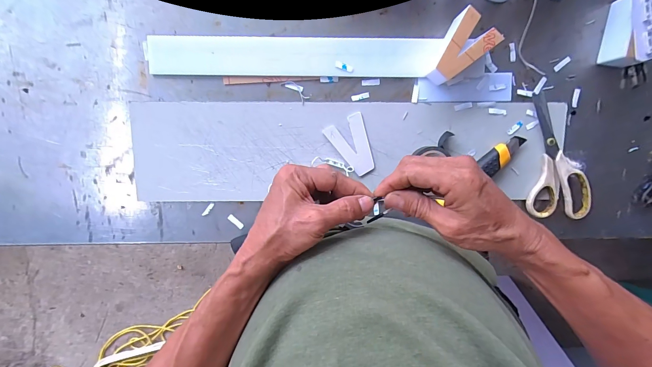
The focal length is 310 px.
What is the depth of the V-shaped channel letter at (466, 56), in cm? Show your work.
Edges: (436, 84), (493, 28)
Actual span ≈ 10.5 cm
Span in pixels = √((493 − 436)² + (84 − 28)²) = 80 px
Distance = focal length × actual span / span in pixels = 310 × 10.5 / 80 = 40.7 cm
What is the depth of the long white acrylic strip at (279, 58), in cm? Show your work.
Edges: (147, 55), (440, 58)
Actual span ≈ 39.8 cm
Span in pixels = √((440 − 147)² + (58 − 55)²) = 293 px
Distance = focal length × actual span / span in pixels = 310 × 39.8 / 293 = 42.1 cm
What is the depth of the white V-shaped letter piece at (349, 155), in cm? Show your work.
Edges: (347, 116), (374, 168)
Actual span ≈ 8.2 cm
Span in pixels = √((374 − 347)² + (168 − 116)²) = 59 px
Distance = focal length × actual span / span in pixels = 310 × 8.2 / 59 = 43.1 cm
